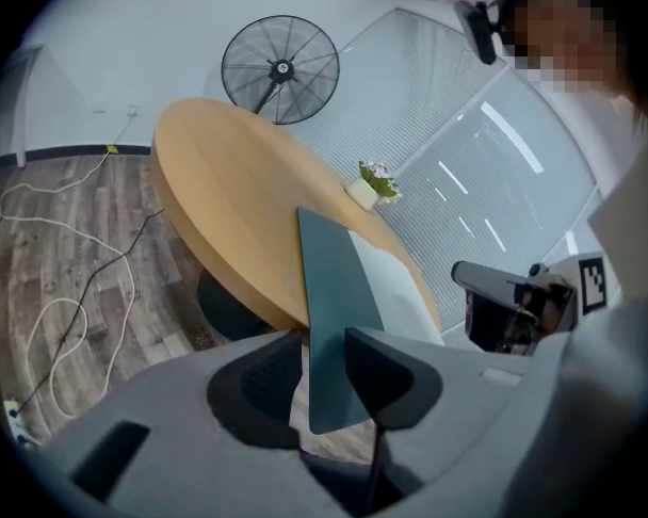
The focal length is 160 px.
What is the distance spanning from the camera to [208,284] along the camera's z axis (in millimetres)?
694

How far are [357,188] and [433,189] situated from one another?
66.2 cm

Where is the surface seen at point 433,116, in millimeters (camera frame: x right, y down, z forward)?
(698, -893, 684)

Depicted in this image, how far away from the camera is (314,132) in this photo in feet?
3.405

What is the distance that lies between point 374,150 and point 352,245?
105.0 cm

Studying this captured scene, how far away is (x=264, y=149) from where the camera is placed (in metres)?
0.254

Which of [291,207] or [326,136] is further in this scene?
[326,136]

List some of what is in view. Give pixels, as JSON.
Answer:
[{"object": "teal cover", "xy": [328, 291]}, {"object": "black floor fan", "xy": [280, 67]}]

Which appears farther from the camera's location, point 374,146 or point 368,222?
point 374,146

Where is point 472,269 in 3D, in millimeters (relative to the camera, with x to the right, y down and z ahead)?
(146, 12, 126)

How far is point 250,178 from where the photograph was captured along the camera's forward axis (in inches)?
6.19

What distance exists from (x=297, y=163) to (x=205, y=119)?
21.9cm

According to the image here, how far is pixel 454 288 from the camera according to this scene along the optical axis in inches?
35.68

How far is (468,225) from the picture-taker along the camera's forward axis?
0.787 meters

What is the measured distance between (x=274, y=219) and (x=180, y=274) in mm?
845

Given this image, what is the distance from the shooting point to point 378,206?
1008 mm

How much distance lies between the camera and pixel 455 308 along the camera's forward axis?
926 mm

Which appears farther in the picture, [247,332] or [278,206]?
[247,332]
